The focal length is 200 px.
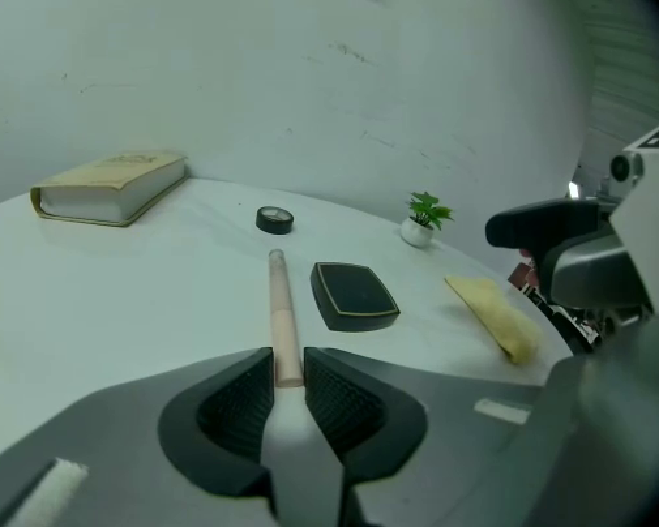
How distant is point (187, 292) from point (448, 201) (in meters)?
0.697

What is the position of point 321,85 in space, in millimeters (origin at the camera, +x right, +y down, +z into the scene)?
(-1, -340, 297)

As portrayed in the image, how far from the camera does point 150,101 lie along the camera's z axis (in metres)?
0.199

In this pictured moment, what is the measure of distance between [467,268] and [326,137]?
404 millimetres

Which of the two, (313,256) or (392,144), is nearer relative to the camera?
(313,256)

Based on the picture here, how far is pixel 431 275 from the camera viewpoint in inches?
11.64

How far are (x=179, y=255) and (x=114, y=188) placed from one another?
0.349ft

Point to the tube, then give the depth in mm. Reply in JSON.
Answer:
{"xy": [281, 315], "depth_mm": 138}

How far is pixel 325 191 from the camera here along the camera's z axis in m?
0.435

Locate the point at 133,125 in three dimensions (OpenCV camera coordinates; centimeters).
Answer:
(-36.0, -26.7, 20.9)

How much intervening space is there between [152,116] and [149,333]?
40.7 cm

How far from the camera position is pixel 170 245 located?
0.501 ft

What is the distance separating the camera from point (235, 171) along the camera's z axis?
34.4 cm

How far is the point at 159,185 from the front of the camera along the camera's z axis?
0.212m

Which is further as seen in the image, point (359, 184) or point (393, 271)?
point (359, 184)

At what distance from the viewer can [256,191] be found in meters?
0.352

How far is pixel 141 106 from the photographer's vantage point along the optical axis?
19.6 cm

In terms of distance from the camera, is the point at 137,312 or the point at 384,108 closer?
the point at 137,312
